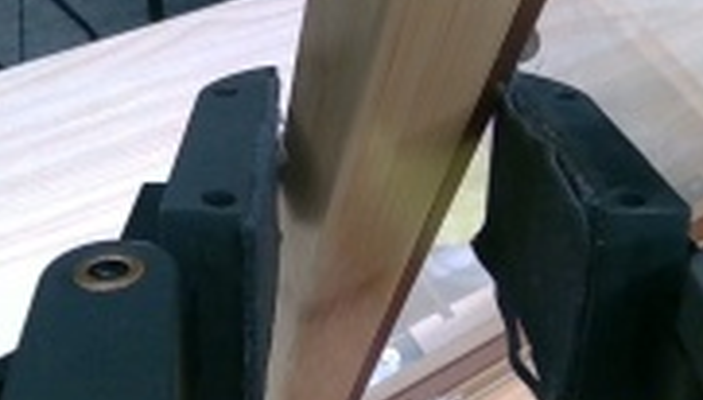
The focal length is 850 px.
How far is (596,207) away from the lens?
0.079 metres

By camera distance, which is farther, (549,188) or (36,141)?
(36,141)

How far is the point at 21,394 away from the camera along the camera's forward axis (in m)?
0.060

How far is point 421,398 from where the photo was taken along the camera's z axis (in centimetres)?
23.2

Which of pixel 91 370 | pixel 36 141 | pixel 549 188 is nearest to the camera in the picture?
pixel 91 370

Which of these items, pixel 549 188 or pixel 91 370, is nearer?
pixel 91 370

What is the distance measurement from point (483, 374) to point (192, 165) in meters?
0.175

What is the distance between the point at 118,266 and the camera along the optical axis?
2.89 inches

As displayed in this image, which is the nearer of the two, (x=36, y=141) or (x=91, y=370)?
(x=91, y=370)

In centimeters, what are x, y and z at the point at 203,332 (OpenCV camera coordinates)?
(-1.4, 1.2, 8.1)

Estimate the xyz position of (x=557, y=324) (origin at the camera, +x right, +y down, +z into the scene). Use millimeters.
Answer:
(21, 12, 88)

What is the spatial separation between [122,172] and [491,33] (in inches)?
12.04

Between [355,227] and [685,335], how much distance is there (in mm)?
50

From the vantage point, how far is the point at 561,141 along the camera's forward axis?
90mm

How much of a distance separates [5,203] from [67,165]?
3.2 cm

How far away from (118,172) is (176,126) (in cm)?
3.8

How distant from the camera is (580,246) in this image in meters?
0.081

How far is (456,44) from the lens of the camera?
88 millimetres

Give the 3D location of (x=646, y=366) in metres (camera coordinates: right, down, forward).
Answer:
(0.028, 0.016, 0.084)

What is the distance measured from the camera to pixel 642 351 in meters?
0.083

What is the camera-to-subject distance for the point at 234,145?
8.9cm

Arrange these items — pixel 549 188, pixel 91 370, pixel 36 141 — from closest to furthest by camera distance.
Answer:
pixel 91 370, pixel 549 188, pixel 36 141
